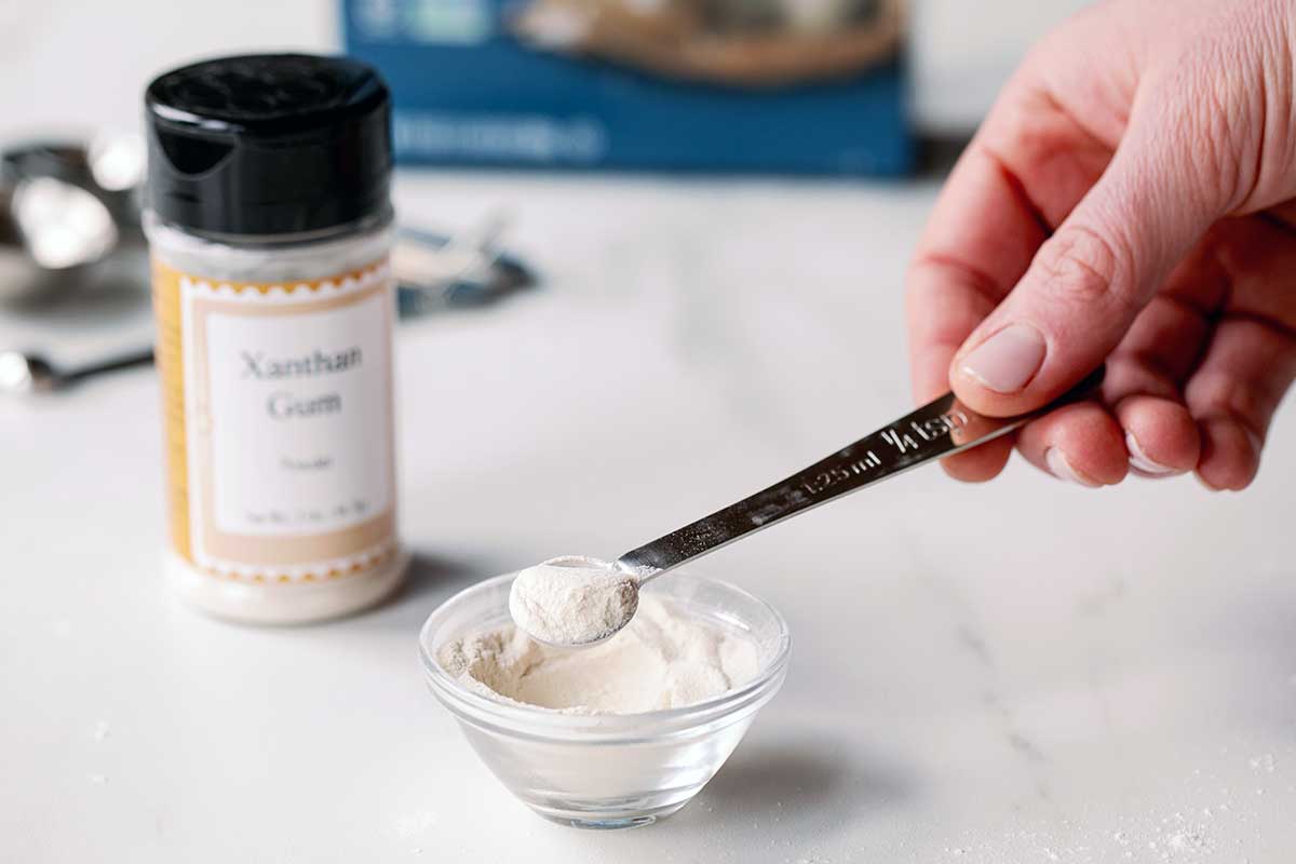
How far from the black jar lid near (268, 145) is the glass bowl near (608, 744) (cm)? Approximately 12.5 centimeters.
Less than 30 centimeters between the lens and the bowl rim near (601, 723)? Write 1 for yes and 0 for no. 0
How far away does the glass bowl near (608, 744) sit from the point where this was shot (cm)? Approximately 41.5 centimeters.
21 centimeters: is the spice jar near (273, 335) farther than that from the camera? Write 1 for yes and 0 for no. 1
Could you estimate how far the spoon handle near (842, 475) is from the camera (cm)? Approximately 46.3 centimeters.
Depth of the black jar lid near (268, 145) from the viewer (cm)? Approximately 45.8 centimeters.
